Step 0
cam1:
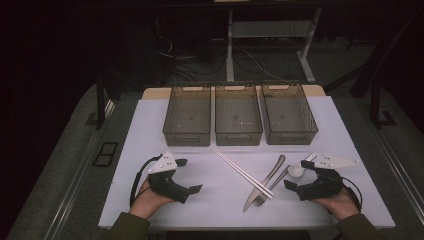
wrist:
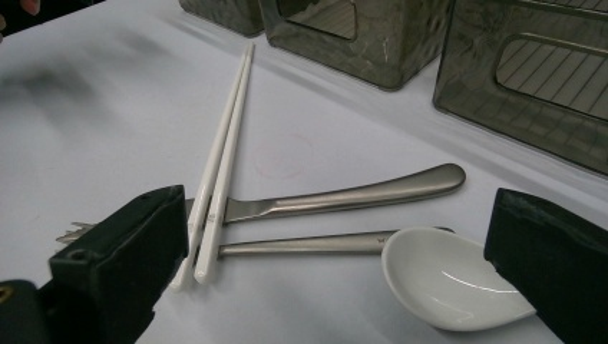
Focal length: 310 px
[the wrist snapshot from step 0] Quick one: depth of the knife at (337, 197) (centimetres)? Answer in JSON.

{"answer_cm": 17}

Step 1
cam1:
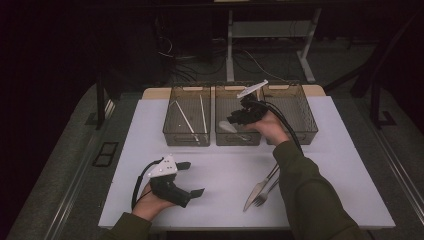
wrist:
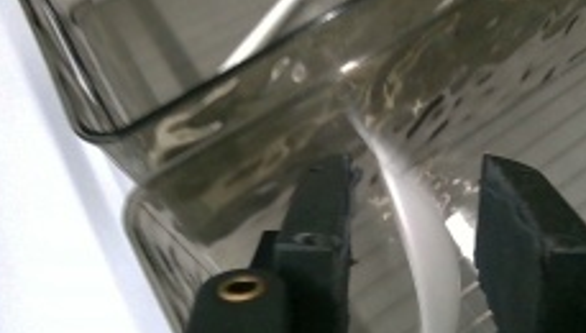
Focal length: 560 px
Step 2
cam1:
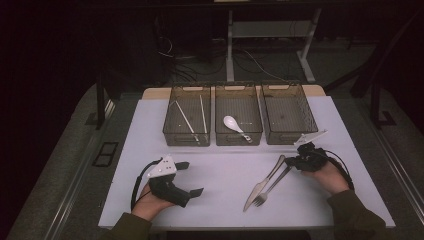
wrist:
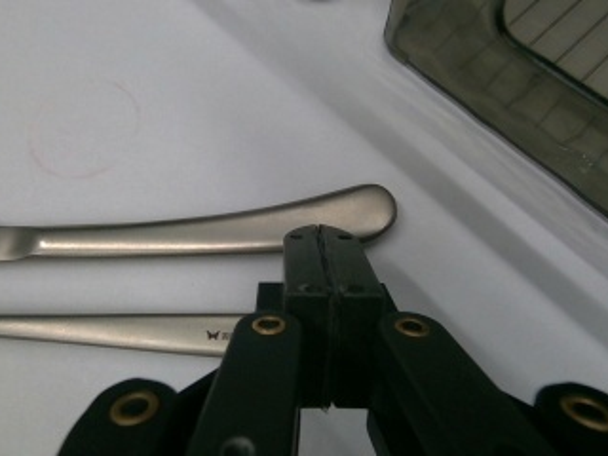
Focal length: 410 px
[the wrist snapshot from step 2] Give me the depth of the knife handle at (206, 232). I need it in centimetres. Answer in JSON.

{"answer_cm": 12}

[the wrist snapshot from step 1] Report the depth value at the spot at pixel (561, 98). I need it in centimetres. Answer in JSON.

{"answer_cm": 21}

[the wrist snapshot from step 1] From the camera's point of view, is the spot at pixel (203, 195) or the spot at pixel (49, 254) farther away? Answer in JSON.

{"answer": "spot at pixel (49, 254)"}

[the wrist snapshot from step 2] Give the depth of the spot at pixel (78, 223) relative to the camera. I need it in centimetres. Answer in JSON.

{"answer_cm": 13}

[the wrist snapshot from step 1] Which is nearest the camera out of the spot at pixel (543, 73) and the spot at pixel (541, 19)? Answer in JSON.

{"answer": "spot at pixel (541, 19)"}

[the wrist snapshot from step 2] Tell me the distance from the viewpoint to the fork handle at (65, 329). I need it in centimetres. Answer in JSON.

{"answer_cm": 11}

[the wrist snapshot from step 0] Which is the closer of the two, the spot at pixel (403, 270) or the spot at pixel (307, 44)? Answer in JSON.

{"answer": "spot at pixel (403, 270)"}

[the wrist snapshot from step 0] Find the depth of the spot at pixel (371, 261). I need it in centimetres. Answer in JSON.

{"answer_cm": 15}

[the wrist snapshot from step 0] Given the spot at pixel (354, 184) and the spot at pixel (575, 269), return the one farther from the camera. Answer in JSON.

{"answer": "spot at pixel (354, 184)"}

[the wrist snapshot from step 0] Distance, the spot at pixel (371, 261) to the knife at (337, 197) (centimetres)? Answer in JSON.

{"answer_cm": 4}

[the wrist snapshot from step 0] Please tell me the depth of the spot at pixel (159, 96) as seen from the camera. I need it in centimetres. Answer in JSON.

{"answer_cm": 28}

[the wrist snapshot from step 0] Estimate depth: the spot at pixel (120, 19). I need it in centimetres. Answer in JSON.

{"answer_cm": 42}

